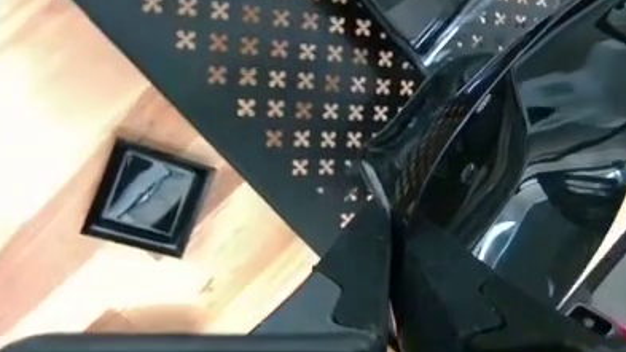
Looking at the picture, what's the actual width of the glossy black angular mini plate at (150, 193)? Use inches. 2.4
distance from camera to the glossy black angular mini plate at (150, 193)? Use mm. 322
